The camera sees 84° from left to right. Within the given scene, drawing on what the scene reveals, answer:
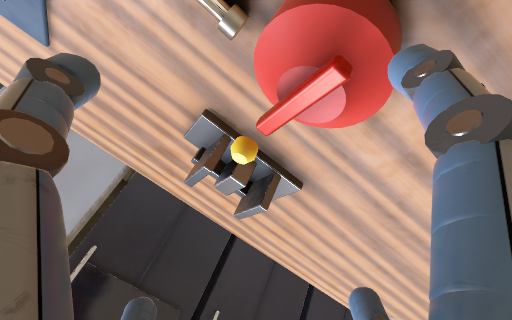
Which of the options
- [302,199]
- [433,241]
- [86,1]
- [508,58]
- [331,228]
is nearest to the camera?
[433,241]

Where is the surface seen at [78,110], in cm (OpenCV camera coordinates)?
(-32.9, -9.2, 52.9)

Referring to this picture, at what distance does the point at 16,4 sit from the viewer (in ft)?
1.161

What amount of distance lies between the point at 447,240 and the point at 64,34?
1.533 ft

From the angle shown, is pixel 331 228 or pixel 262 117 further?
pixel 331 228

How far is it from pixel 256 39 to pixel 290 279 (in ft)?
7.885

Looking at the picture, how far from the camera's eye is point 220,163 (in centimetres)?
43.4

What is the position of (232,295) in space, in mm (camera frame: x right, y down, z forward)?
(-172, 991, 2085)

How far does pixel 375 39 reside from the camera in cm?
18.3

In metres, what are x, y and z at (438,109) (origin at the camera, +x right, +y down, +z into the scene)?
(0.057, -0.016, 0.088)

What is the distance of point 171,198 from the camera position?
6.796ft

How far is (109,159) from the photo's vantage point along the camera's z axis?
76.27 inches

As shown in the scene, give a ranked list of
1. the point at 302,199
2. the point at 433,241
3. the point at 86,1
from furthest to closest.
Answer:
the point at 302,199 > the point at 86,1 > the point at 433,241

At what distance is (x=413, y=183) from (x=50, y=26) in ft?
1.643

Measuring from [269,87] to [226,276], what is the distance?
6.877ft

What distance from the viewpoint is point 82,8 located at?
327 mm

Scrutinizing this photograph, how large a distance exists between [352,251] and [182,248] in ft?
5.504

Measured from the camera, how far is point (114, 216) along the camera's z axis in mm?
1841

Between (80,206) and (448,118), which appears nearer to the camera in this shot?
(448,118)

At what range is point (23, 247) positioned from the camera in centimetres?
5.5

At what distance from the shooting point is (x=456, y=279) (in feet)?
0.174

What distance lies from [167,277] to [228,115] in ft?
5.958
